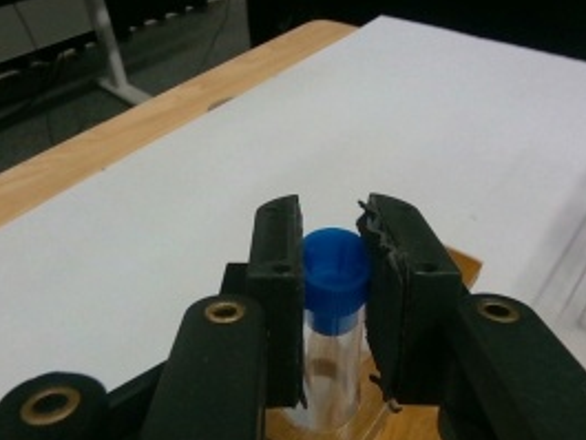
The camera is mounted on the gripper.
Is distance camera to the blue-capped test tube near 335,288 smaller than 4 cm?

No.

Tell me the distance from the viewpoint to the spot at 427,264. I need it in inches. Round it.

3 in.

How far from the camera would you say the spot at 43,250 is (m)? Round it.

0.30 m.

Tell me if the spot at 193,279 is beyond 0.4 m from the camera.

No.

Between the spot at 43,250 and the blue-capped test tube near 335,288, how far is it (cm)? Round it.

27 cm.

